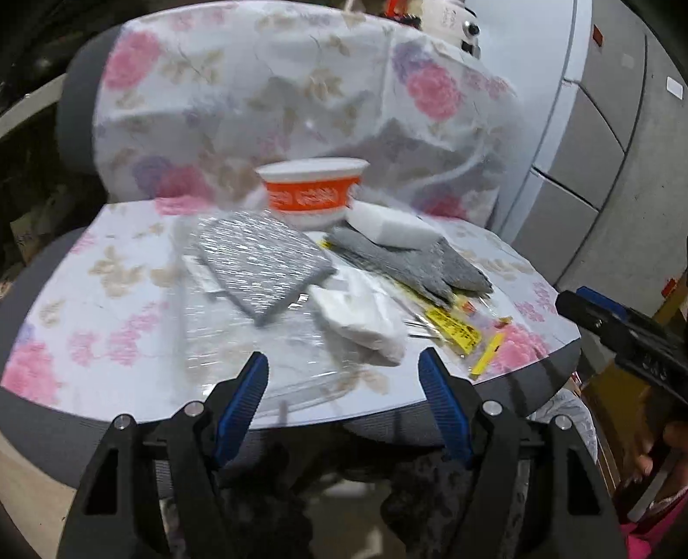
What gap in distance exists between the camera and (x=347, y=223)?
1.100 feet

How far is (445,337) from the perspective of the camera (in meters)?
0.22

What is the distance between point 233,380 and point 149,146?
1.253 feet

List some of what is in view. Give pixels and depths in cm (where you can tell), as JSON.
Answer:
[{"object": "floral cover", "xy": [104, 309]}, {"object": "grey cloth", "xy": [412, 262], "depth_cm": 27.4}, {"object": "white foam block", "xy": [386, 225], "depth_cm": 27.9}]

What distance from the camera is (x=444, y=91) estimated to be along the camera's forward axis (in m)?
0.35

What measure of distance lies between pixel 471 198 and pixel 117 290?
0.59 meters

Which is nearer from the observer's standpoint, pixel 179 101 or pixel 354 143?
pixel 179 101

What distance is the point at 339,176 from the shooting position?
0.29m

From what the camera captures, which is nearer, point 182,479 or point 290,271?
point 182,479

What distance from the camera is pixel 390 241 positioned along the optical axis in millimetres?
284

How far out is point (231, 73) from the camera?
0.25 metres

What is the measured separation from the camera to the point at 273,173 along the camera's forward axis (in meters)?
0.28

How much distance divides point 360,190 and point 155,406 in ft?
1.37

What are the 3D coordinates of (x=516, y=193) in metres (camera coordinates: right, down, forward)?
(0.433, -0.220, 0.547)

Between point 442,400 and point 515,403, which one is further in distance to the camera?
point 515,403

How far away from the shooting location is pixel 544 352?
241 millimetres

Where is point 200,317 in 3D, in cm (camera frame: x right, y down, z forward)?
(-11.6, 3.0, 19.3)

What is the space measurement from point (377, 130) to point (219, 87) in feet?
0.80
